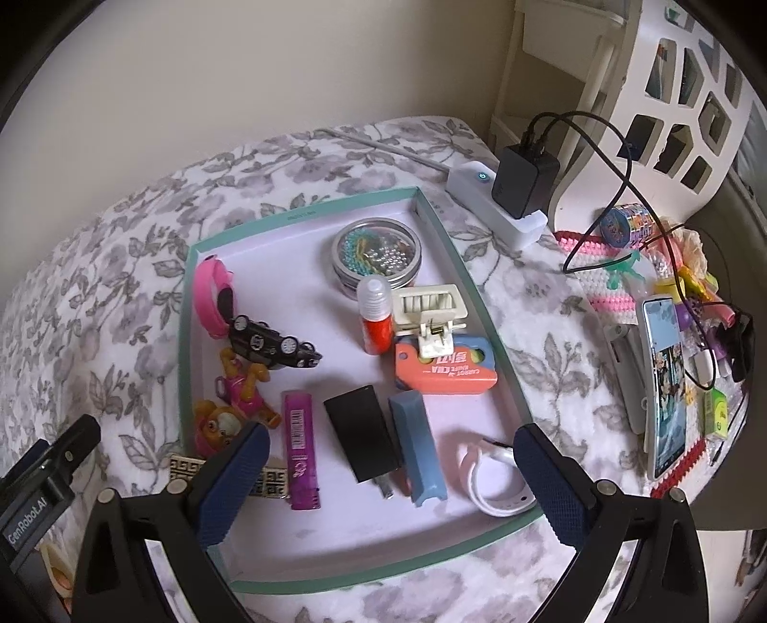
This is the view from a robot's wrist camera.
The black charger would fall on which page of a book spread, left or right, if the image is printed mirrored?
Left.
If a laser dot intended for the black charger fell on the black toy car, would the dot be off to the right or left of where it should be?
Left.
Does the purple lighter sit sideways between the blue block at x=417, y=446 and the image's right edge?
No.
